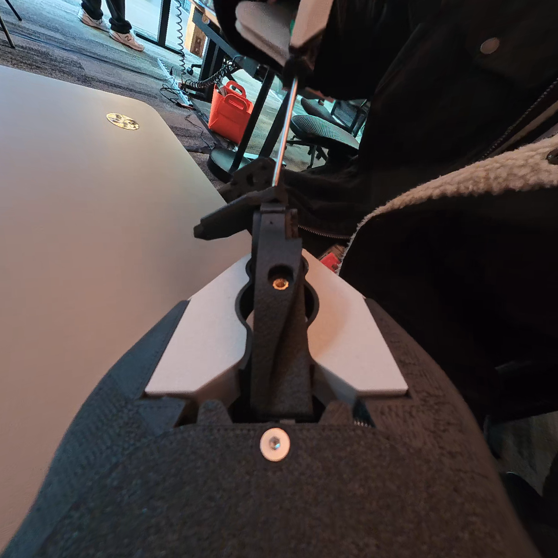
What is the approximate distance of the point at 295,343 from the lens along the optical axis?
2.82 inches

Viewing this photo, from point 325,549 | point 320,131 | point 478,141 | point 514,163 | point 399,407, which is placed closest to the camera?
point 325,549

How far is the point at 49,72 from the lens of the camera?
151.5 centimetres

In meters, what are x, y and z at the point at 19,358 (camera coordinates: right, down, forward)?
(-0.136, 0.041, 0.131)

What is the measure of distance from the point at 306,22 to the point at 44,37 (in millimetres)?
2852

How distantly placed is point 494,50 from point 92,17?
3.595m

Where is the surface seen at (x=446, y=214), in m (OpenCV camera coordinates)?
(0.166, -0.064, 0.240)

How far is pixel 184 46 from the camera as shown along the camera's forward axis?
10.849ft

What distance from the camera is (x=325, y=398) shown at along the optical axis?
0.074 metres

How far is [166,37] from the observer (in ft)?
10.017

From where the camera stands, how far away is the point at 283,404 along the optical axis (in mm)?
63

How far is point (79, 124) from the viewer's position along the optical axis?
26.9 centimetres

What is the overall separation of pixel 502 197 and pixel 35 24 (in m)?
3.148

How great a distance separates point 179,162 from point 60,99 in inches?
5.49

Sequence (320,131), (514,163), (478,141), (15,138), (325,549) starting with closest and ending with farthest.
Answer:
(325,549) → (514,163) → (15,138) → (478,141) → (320,131)

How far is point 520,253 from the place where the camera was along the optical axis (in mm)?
211

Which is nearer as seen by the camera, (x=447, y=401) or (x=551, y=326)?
(x=447, y=401)

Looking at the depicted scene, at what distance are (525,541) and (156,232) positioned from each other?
0.254 metres

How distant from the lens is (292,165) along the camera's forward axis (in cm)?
246.3

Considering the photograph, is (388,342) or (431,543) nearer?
(431,543)

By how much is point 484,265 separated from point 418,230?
6.9 cm

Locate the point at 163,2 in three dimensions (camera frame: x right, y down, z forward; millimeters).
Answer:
(-1238, -2971, 2577)

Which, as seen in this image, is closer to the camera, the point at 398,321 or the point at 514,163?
the point at 514,163
